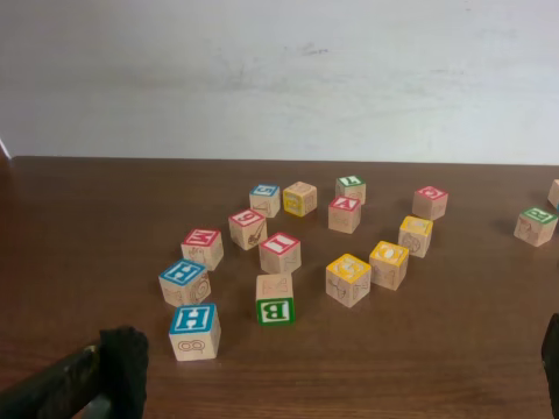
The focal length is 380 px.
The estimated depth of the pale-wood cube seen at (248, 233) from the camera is 40.4 centimetres.
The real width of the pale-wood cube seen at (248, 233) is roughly 3.9 centimetres.
